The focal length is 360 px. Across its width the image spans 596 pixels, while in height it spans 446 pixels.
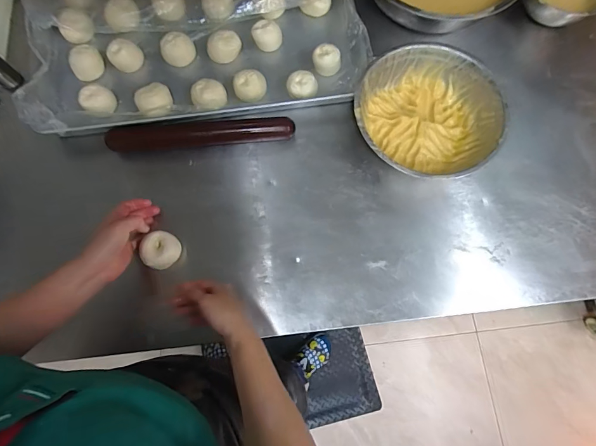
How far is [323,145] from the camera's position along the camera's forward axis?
2.162 ft

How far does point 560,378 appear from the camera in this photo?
134.5 cm

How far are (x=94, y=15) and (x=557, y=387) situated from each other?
5.969 feet

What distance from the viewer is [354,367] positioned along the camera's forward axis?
1354mm

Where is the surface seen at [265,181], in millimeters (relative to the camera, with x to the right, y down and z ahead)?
(-58, -74, 642)

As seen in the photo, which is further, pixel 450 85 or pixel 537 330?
pixel 537 330

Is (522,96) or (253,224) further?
(522,96)

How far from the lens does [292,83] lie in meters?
0.65

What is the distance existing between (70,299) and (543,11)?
0.95m

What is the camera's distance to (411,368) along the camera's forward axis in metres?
1.37

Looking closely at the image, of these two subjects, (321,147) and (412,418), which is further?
(412,418)

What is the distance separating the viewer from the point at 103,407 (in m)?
0.26

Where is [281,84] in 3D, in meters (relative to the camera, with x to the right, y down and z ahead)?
(-0.033, -0.276, 0.717)

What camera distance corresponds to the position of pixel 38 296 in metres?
0.46

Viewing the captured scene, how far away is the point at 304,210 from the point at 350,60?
29.6 centimetres

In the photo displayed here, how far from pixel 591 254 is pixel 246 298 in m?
0.58

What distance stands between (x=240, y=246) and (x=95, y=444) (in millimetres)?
392

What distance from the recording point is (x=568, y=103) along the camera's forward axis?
27.37 inches

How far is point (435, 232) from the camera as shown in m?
0.62

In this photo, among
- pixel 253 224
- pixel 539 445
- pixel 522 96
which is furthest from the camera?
pixel 539 445

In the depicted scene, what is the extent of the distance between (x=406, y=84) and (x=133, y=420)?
0.66 metres

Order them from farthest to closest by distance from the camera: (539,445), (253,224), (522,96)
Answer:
(539,445), (522,96), (253,224)

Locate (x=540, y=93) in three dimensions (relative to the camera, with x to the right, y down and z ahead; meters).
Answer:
(0.473, -0.253, 0.702)
